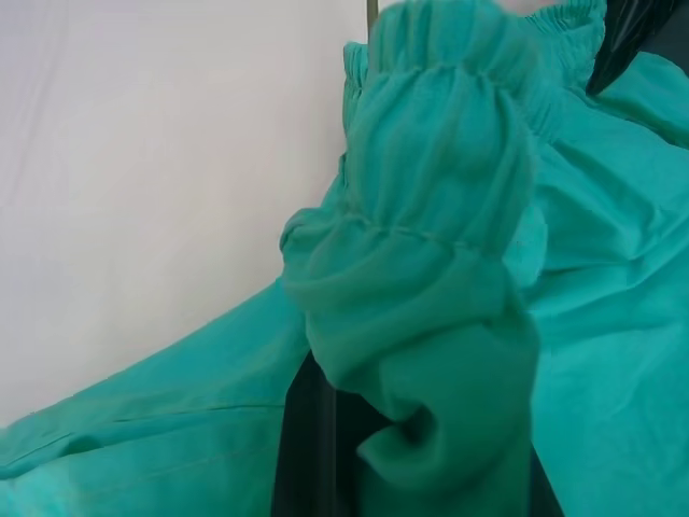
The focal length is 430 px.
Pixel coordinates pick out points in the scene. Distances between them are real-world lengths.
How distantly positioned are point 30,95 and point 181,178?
176 mm

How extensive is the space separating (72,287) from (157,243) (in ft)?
0.17

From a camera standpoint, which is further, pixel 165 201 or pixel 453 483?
pixel 165 201

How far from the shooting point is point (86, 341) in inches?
8.36

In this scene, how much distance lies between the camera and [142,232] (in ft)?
0.78

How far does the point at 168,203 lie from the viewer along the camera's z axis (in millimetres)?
242

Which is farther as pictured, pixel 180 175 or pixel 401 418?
pixel 180 175

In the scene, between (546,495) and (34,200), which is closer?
(546,495)

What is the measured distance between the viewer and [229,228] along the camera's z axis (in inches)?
8.91

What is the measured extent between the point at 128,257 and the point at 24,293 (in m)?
0.06

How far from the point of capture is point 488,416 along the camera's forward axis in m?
0.07

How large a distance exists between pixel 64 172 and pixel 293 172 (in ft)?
0.52

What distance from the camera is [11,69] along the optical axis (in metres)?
0.34

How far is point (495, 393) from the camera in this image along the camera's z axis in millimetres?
67

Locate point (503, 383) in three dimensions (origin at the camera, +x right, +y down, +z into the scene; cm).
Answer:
(2.6, 2.0, 6.8)

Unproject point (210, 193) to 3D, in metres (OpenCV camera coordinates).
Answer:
(-0.076, -0.037, 0.239)

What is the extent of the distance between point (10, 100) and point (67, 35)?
7.5 centimetres

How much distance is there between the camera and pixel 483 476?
64mm

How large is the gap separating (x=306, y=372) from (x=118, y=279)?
19.4 centimetres

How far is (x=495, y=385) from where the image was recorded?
0.07 m

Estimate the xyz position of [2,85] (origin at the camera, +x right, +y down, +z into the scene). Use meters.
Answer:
(-0.270, -0.136, 0.329)
